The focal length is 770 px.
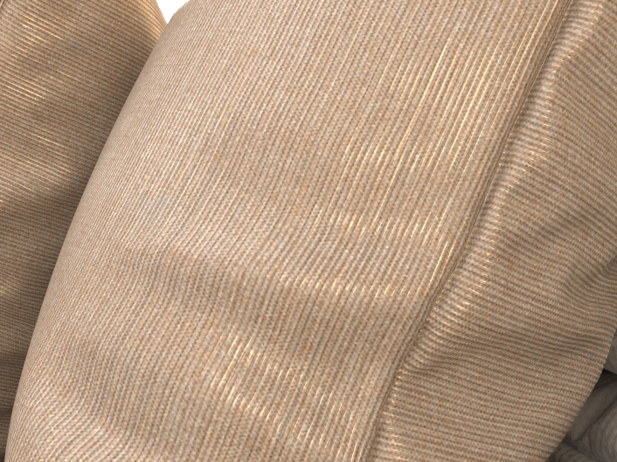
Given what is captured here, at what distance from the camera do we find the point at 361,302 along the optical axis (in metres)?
0.29

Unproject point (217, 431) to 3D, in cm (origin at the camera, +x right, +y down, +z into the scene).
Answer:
(-3, 8, 29)

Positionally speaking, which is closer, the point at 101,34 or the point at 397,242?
the point at 397,242

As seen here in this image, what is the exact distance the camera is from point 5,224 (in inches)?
19.5

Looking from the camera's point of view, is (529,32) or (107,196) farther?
(107,196)

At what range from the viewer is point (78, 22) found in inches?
18.5

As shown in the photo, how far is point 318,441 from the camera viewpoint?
11.3 inches

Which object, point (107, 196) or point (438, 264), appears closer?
point (438, 264)

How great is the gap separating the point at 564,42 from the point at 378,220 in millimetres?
102

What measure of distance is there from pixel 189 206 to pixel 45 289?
0.80ft

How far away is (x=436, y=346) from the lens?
30cm

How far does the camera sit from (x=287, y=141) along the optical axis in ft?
1.02

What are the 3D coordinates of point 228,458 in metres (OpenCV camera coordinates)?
(-0.03, 0.08, 0.29)

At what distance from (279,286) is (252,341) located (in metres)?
0.02

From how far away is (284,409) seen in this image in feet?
0.96

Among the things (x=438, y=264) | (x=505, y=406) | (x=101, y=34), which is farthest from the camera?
(x=101, y=34)

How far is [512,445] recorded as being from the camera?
311 millimetres

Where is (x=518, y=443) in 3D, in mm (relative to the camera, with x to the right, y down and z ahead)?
(87, 89, 312)

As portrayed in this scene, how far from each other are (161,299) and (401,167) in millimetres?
109

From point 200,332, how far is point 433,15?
0.51ft

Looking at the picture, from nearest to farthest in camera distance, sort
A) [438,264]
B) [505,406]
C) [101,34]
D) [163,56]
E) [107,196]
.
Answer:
[438,264] < [505,406] < [107,196] < [163,56] < [101,34]

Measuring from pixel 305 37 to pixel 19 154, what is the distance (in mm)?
247

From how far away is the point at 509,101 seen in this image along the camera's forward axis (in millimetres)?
295
